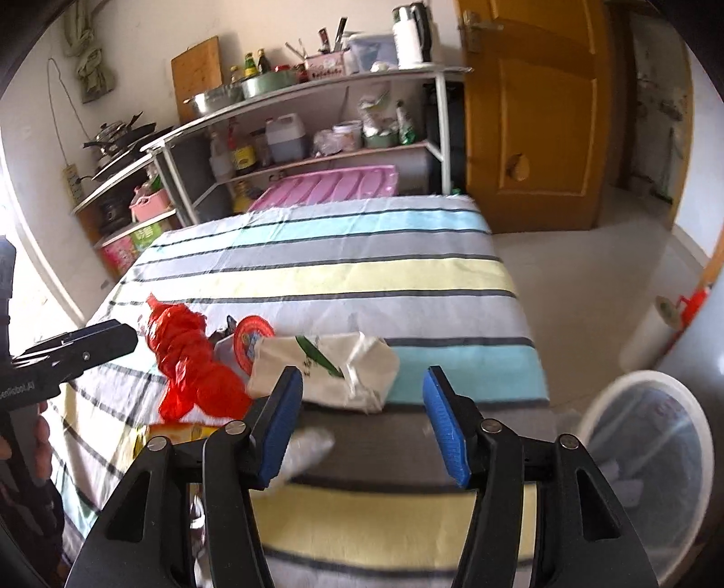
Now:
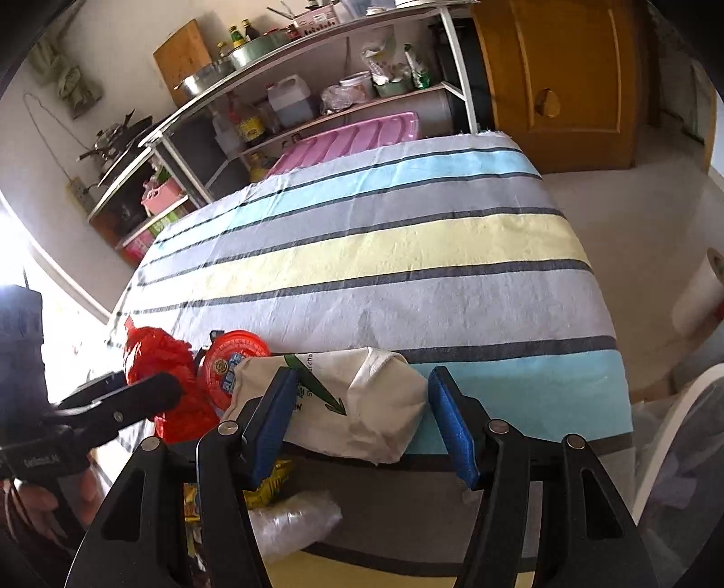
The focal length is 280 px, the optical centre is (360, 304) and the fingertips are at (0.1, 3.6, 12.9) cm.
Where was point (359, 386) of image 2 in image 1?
[356, 359]
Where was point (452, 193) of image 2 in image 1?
[420, 241]
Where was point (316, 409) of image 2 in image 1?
[321, 375]
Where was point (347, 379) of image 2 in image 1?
[345, 354]
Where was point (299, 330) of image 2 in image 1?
[302, 324]
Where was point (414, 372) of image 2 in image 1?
[391, 351]
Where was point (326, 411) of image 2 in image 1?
[328, 376]
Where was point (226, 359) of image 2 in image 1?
[249, 334]
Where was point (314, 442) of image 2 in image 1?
[317, 397]
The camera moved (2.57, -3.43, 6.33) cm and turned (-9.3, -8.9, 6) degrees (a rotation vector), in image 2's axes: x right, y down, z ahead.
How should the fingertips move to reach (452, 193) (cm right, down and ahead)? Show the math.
In image 1: (420, 241)
Lens distortion: too large to triangulate
Depth ≈ 19.8 cm
Right of the camera ≈ 7.3 cm
Down from the camera ≈ -8.7 cm
From the fingertips = (right, down, depth) − fingertips = (7.3, -8.7, 19.8) − (0.1, 3.6, 12.9) = (7.2, -12.3, 6.9) cm
Between the fingers? no
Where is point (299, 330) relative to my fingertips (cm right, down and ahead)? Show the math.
In image 1: (302, 324)
Lens distortion: small
Corrected for the turn = (302, 324) rotated by (9.3, 8.9, -6) degrees = (346, 282)
Parallax in y = 282 − 330 = -48 px
Pixels from centre = 282 − 304 = -22 px
Depth = (focal length × move down − pixels from centre × move ahead) ÷ parallax = (280 × (-3.43) − (-22) × 6.33) ÷ (-48) = (-960.4 − (-139.26)) ÷ (-48) = -821.14 ÷ (-48) = 17.1 cm
Right of the camera = (x − centre x) × depth ÷ focal length = (299 − 360) × 17.1 ÷ 280 = -3.7 cm
Down from the camera = (y − centre y) × depth ÷ focal length = (330 − 304) × 17.1 ÷ 280 = 1.6 cm
From the fingertips = (right, down, depth) − fingertips = (-3.7, 1.6, 17.1) − (0.1, 3.6, 12.9) = (-3.8, -2.0, 4.2) cm
Between the fingers? no
